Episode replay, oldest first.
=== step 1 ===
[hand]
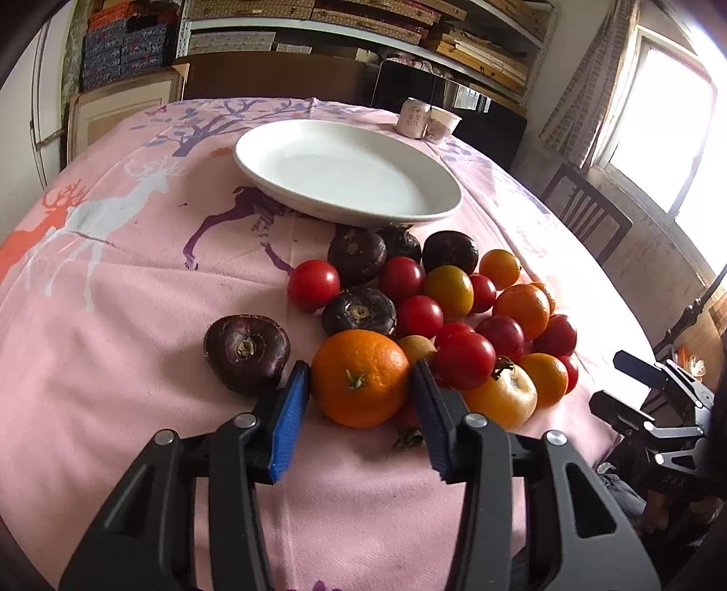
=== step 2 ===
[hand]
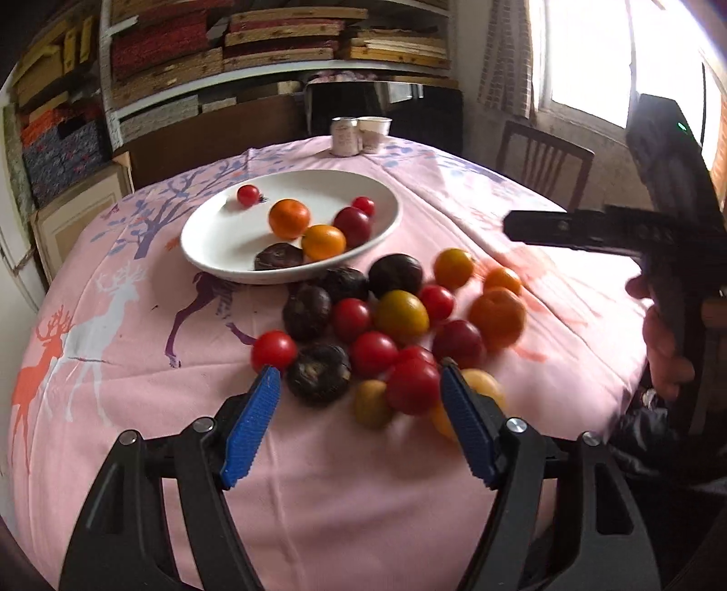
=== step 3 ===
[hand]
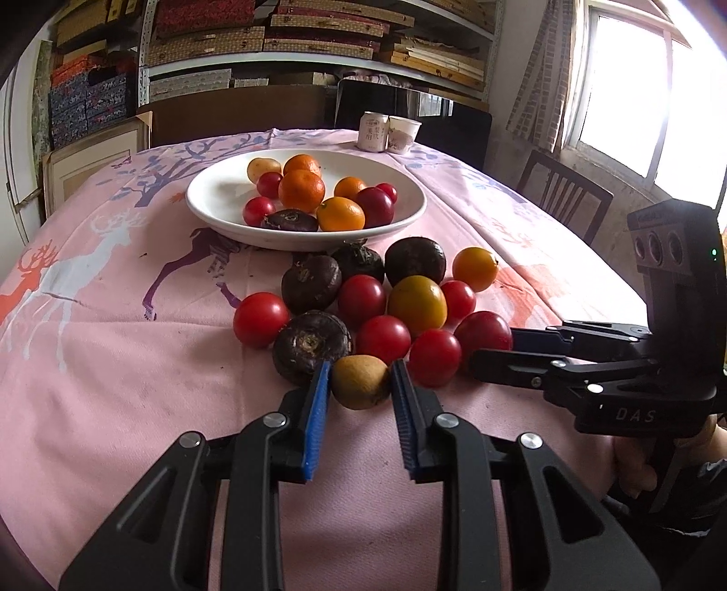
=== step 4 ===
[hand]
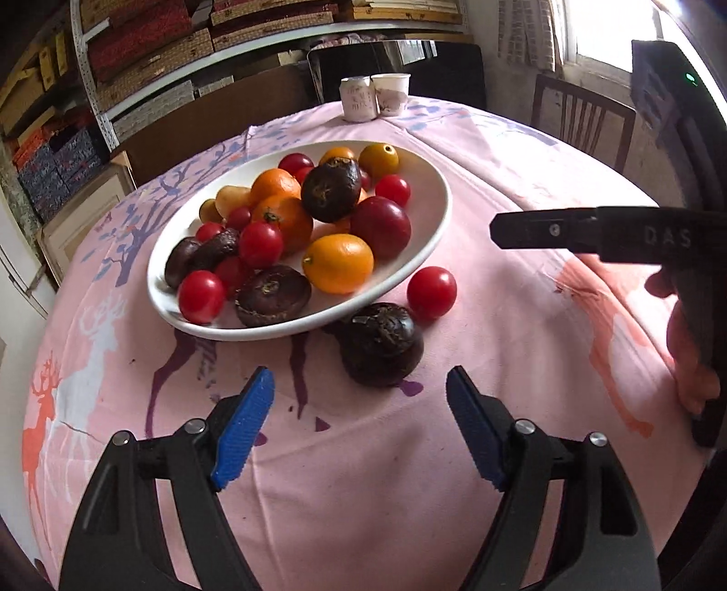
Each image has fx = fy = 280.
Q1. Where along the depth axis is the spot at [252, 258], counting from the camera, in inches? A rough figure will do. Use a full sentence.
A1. In camera coordinates, the spot at [252, 258] has a depth of 6 in.

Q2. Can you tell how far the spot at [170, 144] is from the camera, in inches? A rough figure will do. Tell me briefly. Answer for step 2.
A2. The spot at [170, 144] sits 35 in from the camera.

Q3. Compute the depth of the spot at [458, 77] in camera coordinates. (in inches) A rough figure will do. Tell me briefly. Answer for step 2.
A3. The spot at [458, 77] sits 51 in from the camera.

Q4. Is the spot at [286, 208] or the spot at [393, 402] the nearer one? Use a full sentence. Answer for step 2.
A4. Between the spot at [286, 208] and the spot at [393, 402], the one closer to the camera is the spot at [393, 402].

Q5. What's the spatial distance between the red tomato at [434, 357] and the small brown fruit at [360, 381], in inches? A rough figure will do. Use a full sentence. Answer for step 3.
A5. A string stretched from the red tomato at [434, 357] to the small brown fruit at [360, 381] would measure 2 in.

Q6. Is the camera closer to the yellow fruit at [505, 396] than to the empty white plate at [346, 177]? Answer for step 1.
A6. Yes

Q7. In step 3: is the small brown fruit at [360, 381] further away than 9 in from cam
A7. No

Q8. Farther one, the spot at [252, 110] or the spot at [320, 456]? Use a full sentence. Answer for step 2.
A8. Between the spot at [252, 110] and the spot at [320, 456], the greater distance from the camera belongs to the spot at [252, 110].

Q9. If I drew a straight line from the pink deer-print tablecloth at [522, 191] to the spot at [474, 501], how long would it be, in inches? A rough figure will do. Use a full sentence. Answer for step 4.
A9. The 3D distance between the pink deer-print tablecloth at [522, 191] and the spot at [474, 501] comes to 11 in.

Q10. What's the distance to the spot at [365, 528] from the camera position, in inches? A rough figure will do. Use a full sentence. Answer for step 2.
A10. Looking through the camera, the spot at [365, 528] is about 4 in away.

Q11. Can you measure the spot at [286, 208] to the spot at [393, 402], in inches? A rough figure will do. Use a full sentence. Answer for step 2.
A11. Going straight from the spot at [286, 208] to the spot at [393, 402] covers 9 in.

